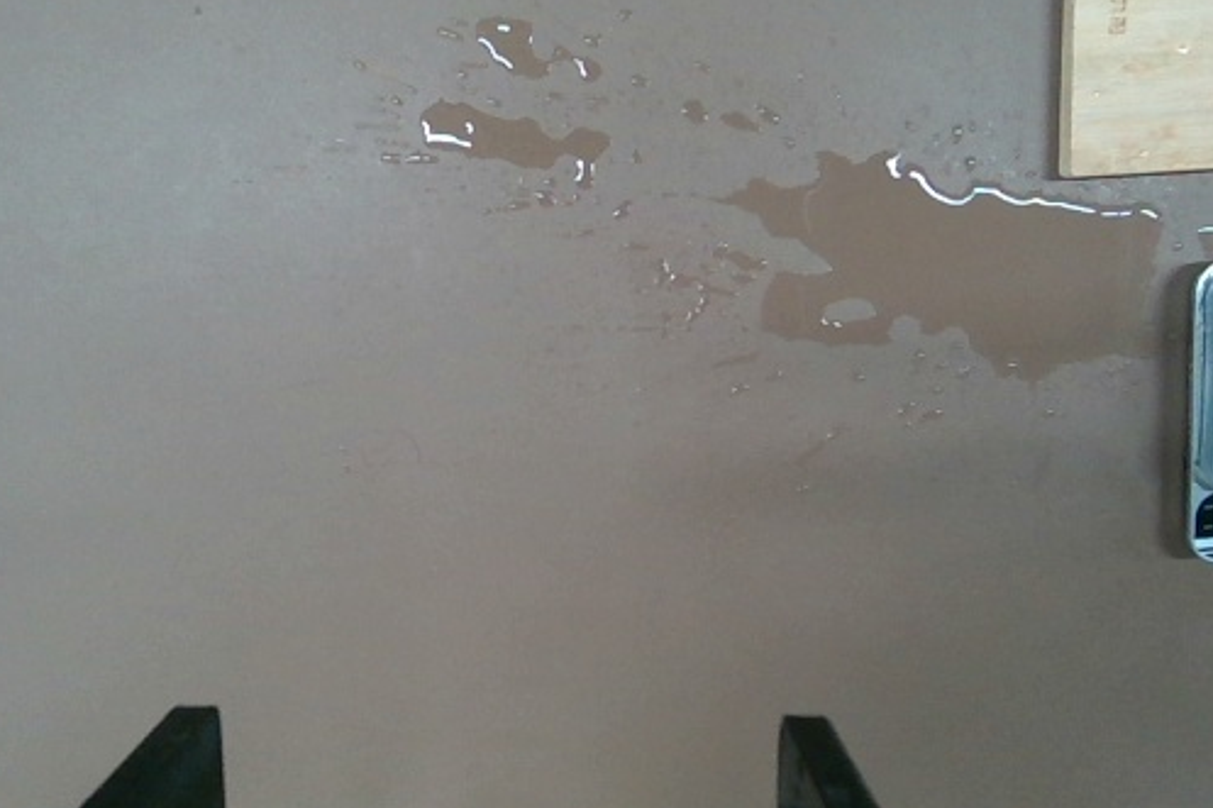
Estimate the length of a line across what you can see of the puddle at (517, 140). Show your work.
True size ≈ 11.3 cm
Endpoints: (424, 116), (594, 160)
Size in the image = sqrt((594 - 424)^2 + (160 - 116)^2) = 176 px
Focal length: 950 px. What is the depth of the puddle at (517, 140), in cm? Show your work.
Distance = focal length * true size / size in the image = 950 * 11.3 / 176 = 61.0 cm
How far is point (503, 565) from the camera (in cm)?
66.5
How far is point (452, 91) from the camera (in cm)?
60.5
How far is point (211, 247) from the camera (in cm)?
62.5
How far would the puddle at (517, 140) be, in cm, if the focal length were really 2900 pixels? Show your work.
Distance = focal length * true size / size in the image = 2900 * 11.3 / 176 = 186.2 cm
